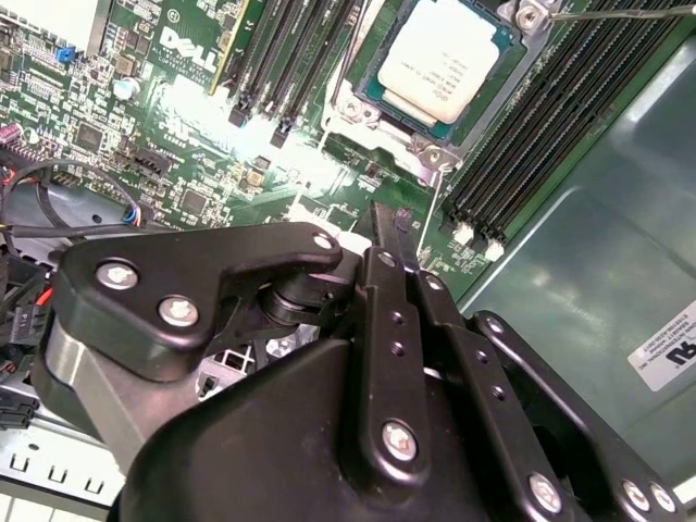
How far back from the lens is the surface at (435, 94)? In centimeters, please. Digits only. 19.4
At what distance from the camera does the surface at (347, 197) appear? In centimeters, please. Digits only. 23.0
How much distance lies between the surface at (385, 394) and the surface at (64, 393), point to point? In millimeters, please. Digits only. 57
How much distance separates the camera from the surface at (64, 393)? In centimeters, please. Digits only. 7.6
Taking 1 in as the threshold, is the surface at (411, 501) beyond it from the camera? yes
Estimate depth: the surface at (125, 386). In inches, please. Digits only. 2.6
